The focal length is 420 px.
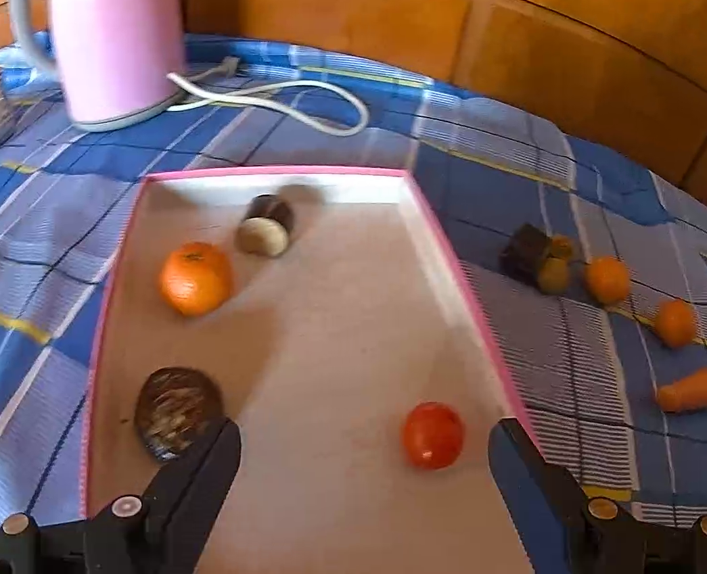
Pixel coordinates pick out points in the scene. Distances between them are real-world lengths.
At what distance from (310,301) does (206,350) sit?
0.065 m

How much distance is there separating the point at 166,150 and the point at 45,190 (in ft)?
0.391

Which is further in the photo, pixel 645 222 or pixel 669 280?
pixel 645 222

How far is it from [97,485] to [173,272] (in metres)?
0.109

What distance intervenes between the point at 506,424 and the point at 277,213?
18.2cm

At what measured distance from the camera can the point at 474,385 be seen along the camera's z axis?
207 mm

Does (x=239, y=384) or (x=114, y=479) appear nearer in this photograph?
(x=114, y=479)

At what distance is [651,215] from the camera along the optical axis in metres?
0.380

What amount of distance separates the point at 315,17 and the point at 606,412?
1.701ft

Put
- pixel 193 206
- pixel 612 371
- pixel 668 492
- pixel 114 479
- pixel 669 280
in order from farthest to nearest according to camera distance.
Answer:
pixel 669 280 → pixel 193 206 → pixel 612 371 → pixel 668 492 → pixel 114 479

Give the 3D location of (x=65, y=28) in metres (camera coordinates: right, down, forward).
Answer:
(-0.279, -0.257, 0.272)

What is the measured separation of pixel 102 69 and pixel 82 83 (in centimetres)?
2.8

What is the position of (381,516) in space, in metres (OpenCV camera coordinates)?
(0.012, 0.099, 0.160)

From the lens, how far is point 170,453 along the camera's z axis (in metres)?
0.148

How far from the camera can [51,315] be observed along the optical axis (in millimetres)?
202

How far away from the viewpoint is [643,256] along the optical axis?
34.1cm

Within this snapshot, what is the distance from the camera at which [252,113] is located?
389 millimetres

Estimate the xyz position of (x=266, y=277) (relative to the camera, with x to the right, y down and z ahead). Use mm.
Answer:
(-52, -6, 243)

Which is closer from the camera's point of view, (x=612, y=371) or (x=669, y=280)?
(x=612, y=371)

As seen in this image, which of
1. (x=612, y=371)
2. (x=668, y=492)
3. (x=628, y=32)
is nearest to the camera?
(x=668, y=492)

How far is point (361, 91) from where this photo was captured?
0.462 metres

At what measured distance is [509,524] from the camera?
0.161 metres

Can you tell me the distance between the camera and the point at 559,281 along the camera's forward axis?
0.271 m
